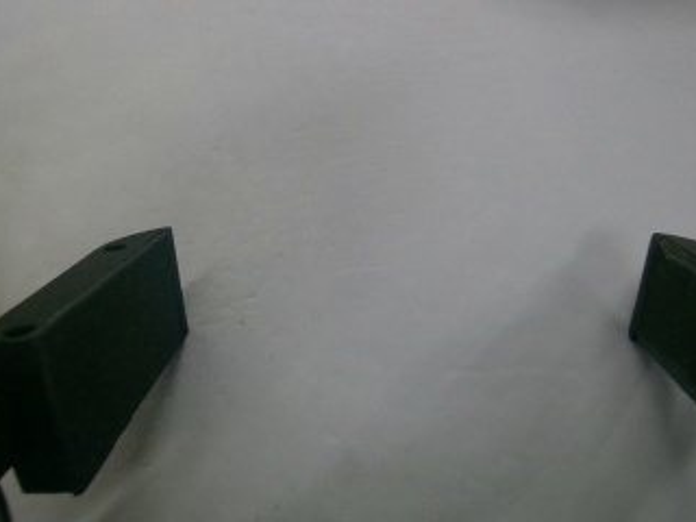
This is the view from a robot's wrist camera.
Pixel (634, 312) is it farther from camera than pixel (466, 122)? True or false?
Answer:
False.
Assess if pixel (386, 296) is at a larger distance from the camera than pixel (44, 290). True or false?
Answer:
True.
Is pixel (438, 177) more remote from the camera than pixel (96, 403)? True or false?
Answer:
True.
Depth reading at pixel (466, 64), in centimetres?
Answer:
12.8 centimetres.
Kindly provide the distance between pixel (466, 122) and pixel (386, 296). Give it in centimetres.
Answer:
5.2 centimetres.
